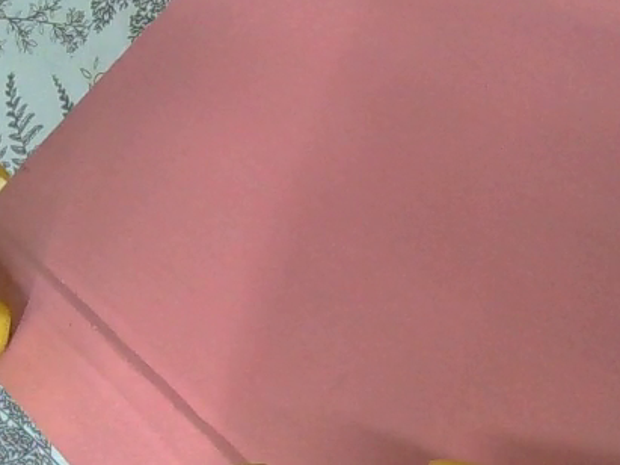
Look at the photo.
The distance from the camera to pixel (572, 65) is 133 millimeters.
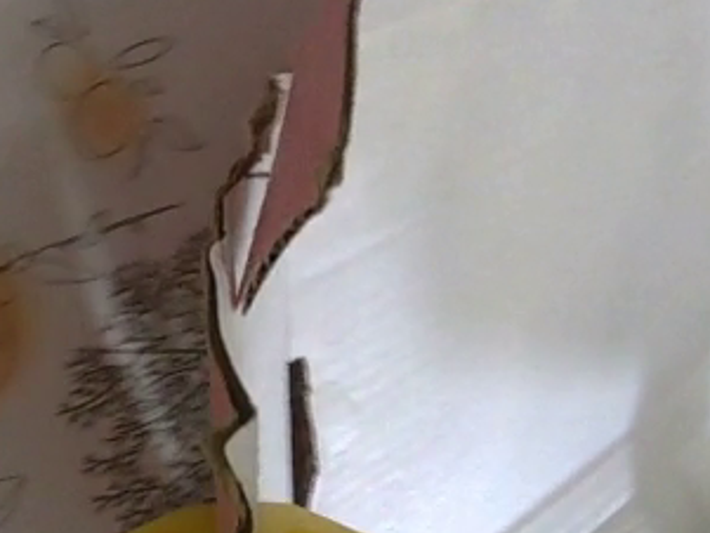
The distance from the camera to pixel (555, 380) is 223 millimeters.
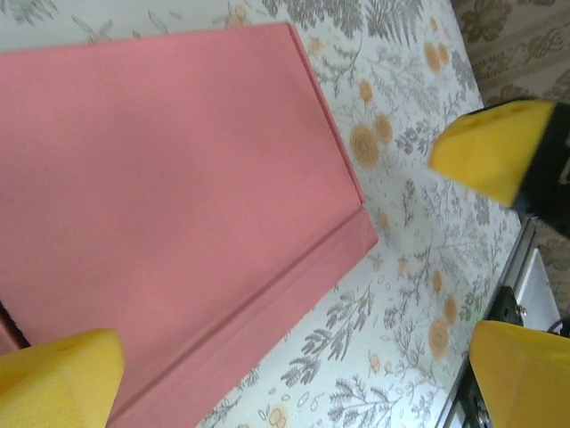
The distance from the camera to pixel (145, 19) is 184 millimeters.
